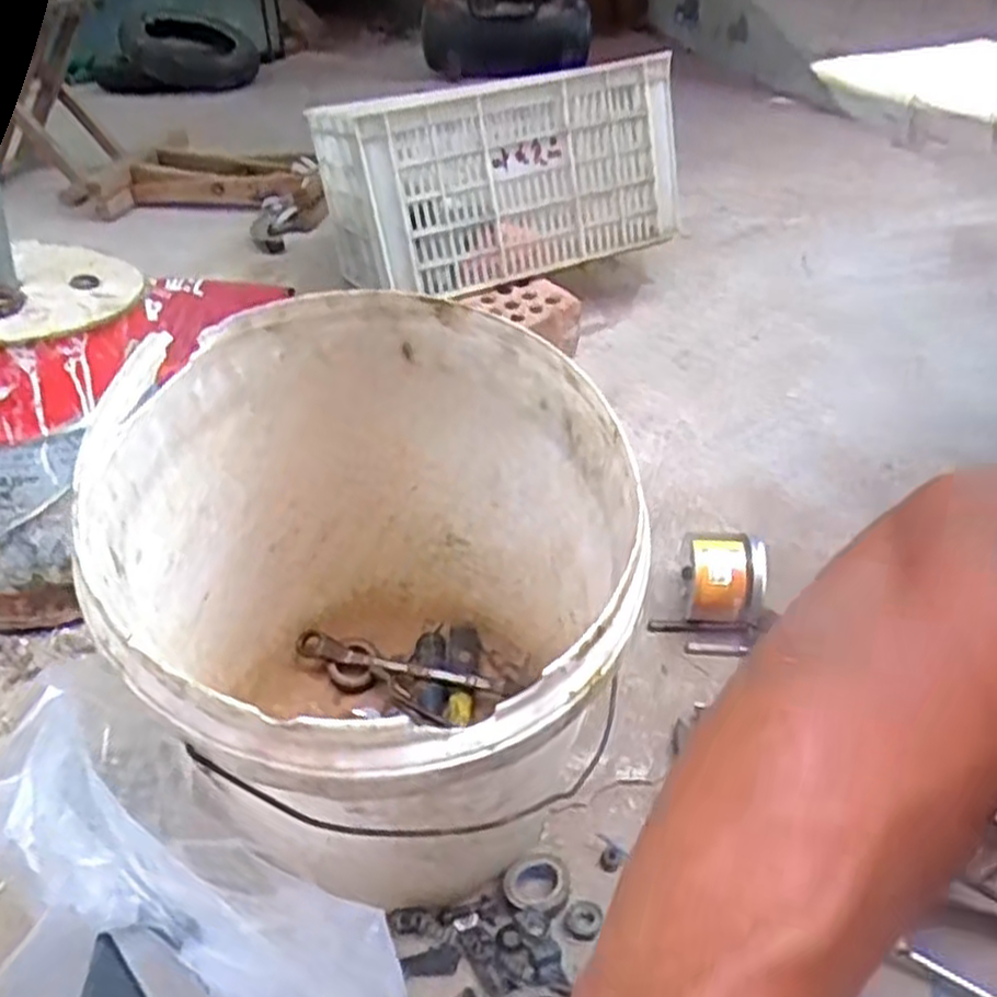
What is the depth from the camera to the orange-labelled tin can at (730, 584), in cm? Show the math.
Opposite edges: (725, 533), (725, 623)
Real size parallel to the image plane: about 8.4 cm
Size in pixels = 623 - 533 = 90 px
Focal length: about 880 px
Distance from the camera = focal length * real size / size in pixels = 880 * 8.4 / 90 = 82.1 cm
